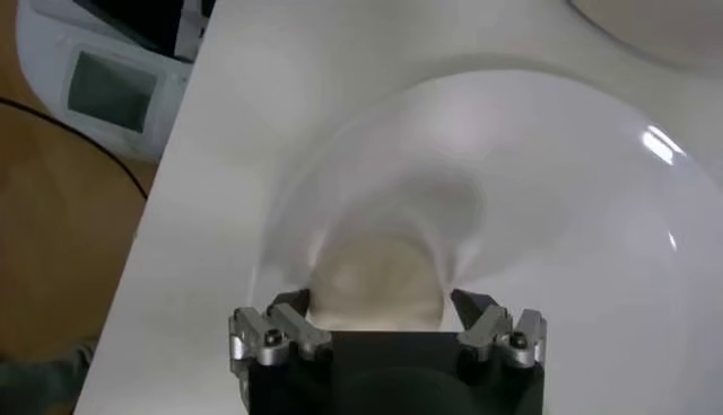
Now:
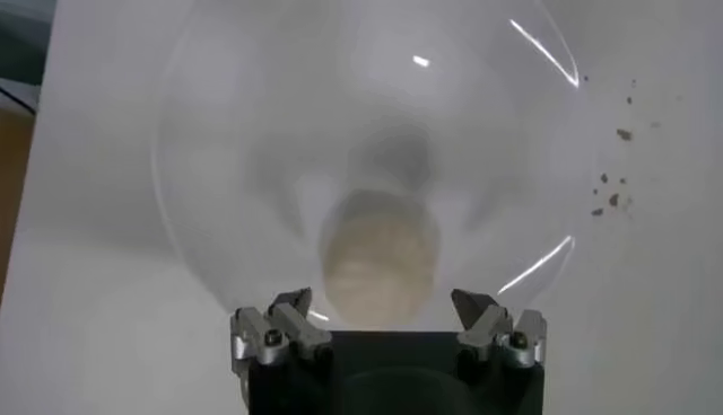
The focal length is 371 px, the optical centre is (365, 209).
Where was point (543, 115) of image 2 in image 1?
[696, 301]
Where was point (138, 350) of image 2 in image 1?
out of view
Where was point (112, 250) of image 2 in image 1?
[181, 399]
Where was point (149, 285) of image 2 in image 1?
out of view
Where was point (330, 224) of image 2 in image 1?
hidden
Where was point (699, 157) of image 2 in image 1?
out of view
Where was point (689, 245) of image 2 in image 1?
out of view
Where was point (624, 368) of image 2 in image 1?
out of view
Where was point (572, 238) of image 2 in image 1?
out of view
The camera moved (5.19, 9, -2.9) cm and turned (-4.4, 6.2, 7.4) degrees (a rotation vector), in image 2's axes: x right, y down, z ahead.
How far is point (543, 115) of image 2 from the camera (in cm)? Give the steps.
Match in image 1: (696, 301)
Lens distortion: small
Corrected for the turn = (696, 301) rotated by (4.4, -6.2, -7.4) degrees = (633, 228)
Disparity in y = 228 − 115 = 113 px
Pixels from centre = 228 − 209 = 19 px
Depth = (focal length × move down − pixels from centre × move ahead) ÷ disparity = (371 × 9 − 19 × (-2.9)) ÷ 113 = (3339 − (-55.1)) ÷ 113 = 3394.1 ÷ 113 = 30.0 cm
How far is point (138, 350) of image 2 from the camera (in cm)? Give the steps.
Match in image 1: out of view, so can't triangulate
Estimated depth ≈ 26.0 cm
